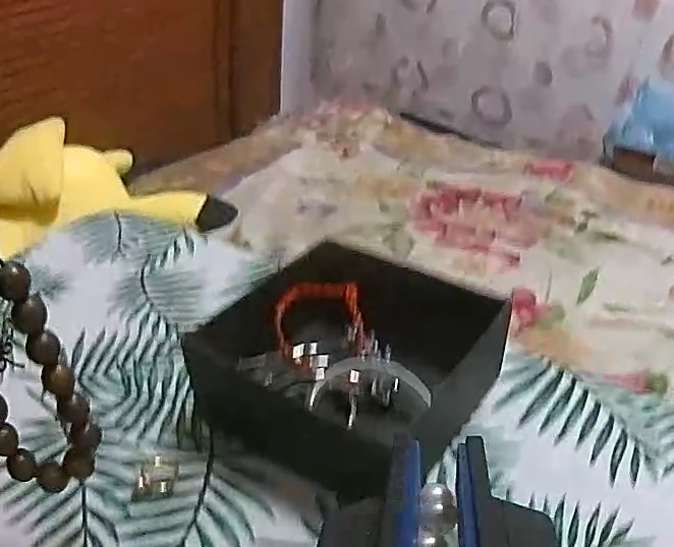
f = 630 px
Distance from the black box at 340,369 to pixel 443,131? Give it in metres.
1.335 m
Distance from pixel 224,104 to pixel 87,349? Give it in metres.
1.206 m
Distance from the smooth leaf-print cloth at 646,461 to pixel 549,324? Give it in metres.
0.603 m
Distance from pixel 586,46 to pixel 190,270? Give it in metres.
1.837 m
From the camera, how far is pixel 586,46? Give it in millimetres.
1869 mm
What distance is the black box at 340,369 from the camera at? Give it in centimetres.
32.9 cm
